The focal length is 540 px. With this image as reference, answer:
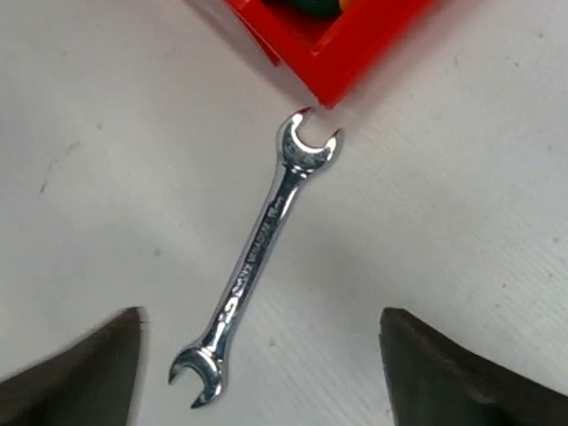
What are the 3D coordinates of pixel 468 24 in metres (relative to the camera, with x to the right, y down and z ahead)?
(0.093, -0.095, 0.278)

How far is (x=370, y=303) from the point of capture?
26.8 cm

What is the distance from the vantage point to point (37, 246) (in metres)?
0.335

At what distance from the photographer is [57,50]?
13.99 inches

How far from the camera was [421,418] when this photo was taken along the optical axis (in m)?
0.108

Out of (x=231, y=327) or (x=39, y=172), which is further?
(x=39, y=172)

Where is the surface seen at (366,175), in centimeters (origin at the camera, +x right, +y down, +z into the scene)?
(4.2, -1.9, 28.0)

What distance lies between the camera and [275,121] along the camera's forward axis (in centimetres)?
30.0

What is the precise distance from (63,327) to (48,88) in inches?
6.14

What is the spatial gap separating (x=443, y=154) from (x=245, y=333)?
0.447ft

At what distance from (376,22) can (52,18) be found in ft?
0.750

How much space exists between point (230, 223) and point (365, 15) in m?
0.126

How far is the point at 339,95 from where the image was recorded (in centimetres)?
26.2

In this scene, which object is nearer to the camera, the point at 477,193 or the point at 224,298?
the point at 477,193

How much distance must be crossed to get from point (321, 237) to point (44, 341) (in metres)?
0.183

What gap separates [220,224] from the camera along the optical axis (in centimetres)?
30.0

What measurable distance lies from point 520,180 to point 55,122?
27.7cm

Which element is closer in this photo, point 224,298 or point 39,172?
point 224,298

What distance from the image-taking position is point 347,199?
281 mm

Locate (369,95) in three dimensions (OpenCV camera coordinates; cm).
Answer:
(4.4, -6.1, 28.7)

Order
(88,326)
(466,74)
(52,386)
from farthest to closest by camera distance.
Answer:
(88,326) > (466,74) > (52,386)

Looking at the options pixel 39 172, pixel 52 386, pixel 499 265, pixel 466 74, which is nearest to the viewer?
pixel 52 386

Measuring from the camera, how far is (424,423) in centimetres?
10.6
